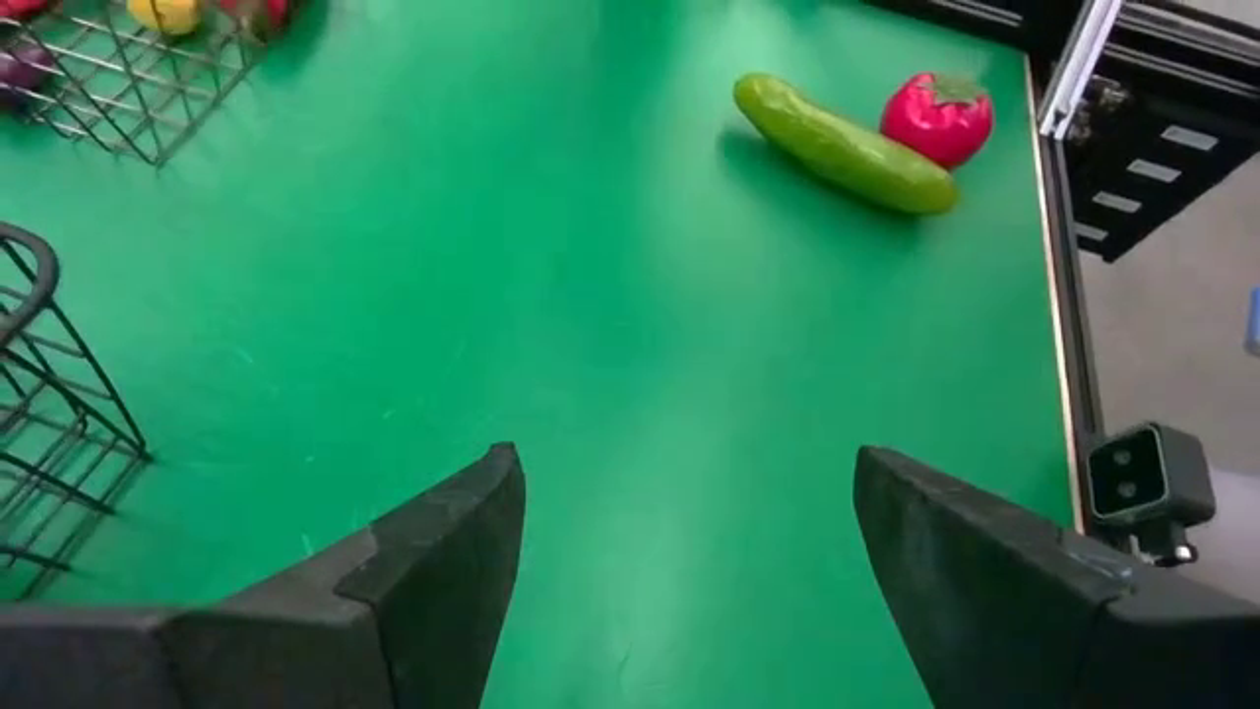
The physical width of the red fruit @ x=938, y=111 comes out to 63 mm.
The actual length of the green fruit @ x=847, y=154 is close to 157 mm.
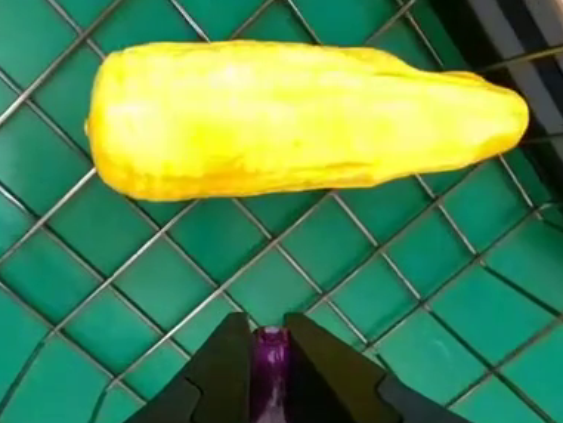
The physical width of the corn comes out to 36 mm.
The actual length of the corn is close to 122 mm.
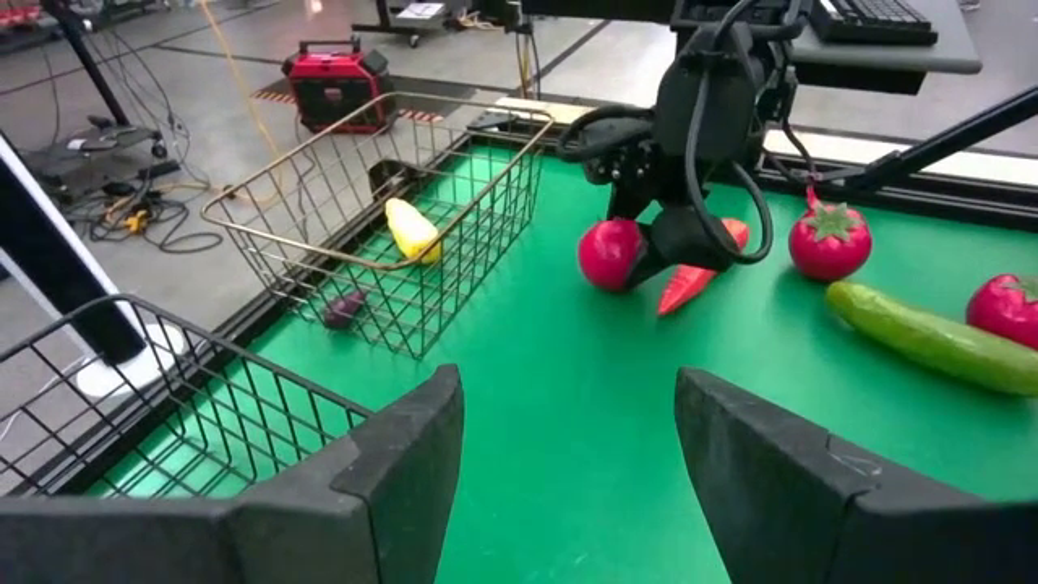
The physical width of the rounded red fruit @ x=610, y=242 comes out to 55 mm.
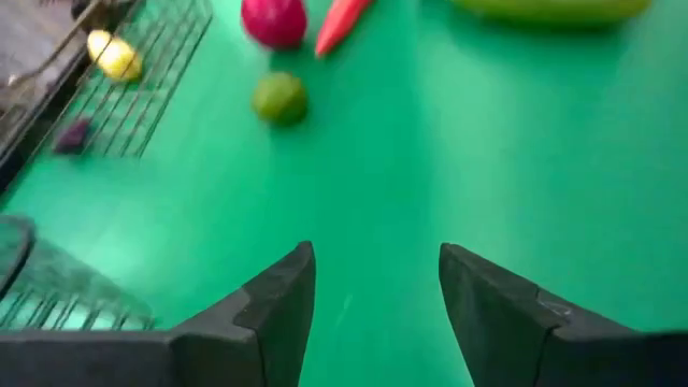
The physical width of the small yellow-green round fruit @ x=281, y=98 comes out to 48 mm.
